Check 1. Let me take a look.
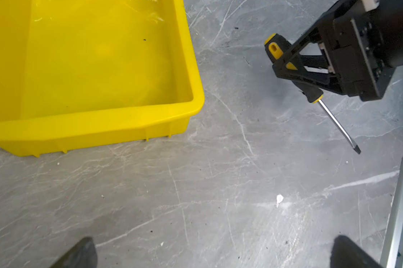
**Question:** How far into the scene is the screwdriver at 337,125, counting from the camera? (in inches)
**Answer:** 12.5

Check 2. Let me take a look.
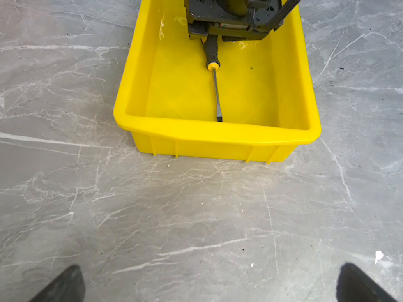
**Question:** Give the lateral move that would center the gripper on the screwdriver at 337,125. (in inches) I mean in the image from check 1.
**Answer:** right by 6.3

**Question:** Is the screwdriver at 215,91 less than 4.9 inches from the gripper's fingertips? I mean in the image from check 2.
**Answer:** No.

